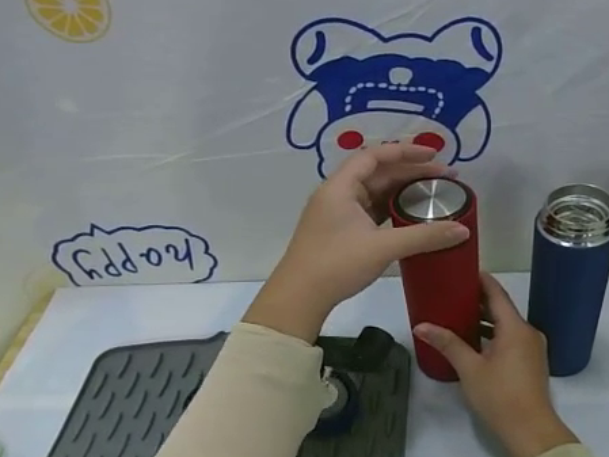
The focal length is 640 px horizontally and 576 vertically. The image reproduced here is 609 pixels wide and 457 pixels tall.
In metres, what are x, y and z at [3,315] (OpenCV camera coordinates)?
(-0.306, 0.104, 0.746)

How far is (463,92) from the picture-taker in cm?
56.5

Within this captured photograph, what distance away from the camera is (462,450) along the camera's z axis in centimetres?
52.8

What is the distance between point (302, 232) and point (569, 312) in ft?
0.777

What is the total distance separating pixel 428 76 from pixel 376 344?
267 mm

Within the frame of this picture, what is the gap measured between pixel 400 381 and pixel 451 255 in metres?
0.175

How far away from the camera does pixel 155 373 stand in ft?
2.179

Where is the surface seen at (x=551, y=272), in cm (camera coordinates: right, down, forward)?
(19.7, 3.8, 48.7)

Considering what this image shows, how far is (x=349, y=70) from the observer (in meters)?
0.563

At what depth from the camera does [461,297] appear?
0.513m

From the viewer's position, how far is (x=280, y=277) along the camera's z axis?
1.440 ft

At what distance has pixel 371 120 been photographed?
1.950ft

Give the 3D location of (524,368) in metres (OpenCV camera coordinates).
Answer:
(0.169, 0.121, 0.467)

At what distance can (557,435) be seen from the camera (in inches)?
17.07

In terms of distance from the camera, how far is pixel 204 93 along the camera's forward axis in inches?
23.60
